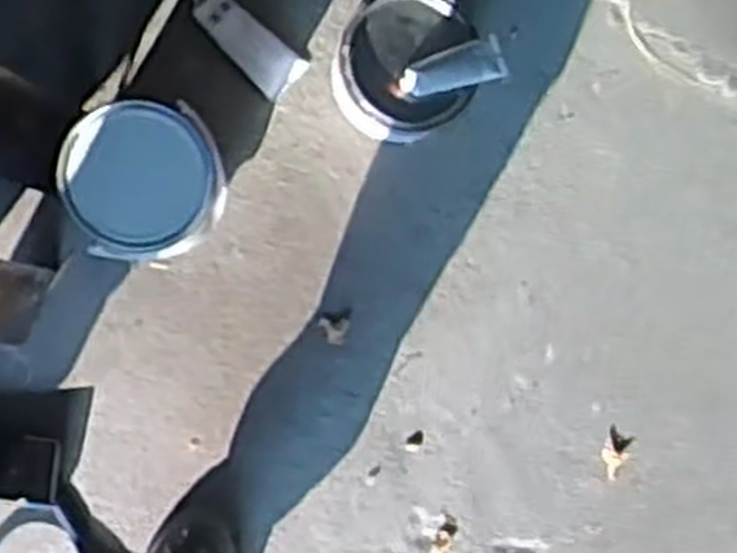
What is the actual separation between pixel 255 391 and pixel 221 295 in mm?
113

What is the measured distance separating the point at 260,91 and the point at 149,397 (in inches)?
13.94

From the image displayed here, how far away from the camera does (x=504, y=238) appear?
1296mm

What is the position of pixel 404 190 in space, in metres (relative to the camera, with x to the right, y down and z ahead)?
(0.039, -0.094, 1.251)

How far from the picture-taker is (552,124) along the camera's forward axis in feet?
4.217

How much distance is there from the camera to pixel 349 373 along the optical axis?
50.21 inches

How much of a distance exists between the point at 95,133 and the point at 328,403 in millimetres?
398

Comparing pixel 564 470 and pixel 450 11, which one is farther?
pixel 564 470

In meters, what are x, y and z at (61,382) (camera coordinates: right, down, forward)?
(-0.332, 0.115, 1.236)

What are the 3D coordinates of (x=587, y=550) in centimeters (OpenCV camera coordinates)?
(25.5, 31.9, 131.0)

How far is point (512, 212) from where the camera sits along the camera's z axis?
1298mm

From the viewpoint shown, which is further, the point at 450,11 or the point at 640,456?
the point at 640,456

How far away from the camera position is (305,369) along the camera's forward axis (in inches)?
49.98

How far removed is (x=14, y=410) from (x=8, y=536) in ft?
0.451

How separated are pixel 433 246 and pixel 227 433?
308 millimetres

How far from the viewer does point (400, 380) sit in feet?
4.219

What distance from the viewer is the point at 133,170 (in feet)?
3.584

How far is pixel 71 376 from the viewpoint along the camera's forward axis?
1.242 metres

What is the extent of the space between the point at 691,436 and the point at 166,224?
0.648 meters

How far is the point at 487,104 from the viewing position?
1.249 metres
